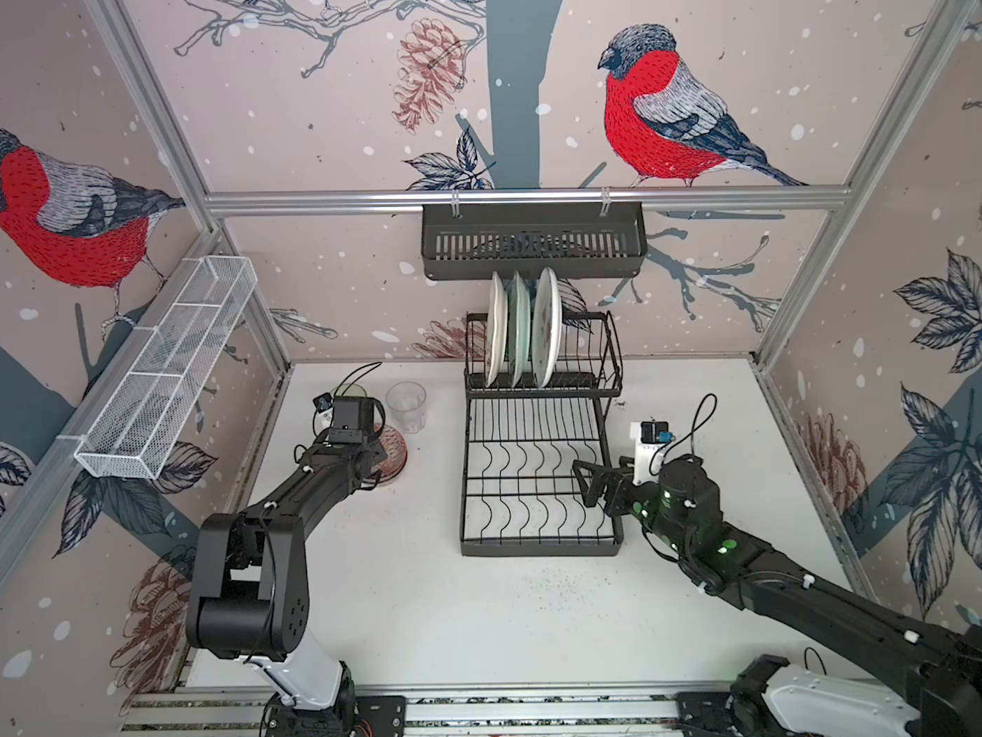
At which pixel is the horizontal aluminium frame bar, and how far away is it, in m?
(216, 201), 0.944 m
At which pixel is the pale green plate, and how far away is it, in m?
(519, 312), 0.780 m
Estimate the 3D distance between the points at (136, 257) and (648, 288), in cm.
97.3
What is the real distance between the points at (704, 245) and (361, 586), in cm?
94.2
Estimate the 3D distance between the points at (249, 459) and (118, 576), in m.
0.388
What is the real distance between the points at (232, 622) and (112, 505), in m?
0.439
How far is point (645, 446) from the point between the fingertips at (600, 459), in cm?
11.5
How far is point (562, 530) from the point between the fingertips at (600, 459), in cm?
18.3
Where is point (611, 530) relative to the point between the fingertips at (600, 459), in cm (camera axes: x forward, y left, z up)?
11.5, -4.3, -14.2
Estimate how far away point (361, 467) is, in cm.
70.0
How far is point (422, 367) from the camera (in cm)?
125.5
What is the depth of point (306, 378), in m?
1.222
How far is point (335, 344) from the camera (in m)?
1.237
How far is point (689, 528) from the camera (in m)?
0.614
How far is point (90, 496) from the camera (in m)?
0.709
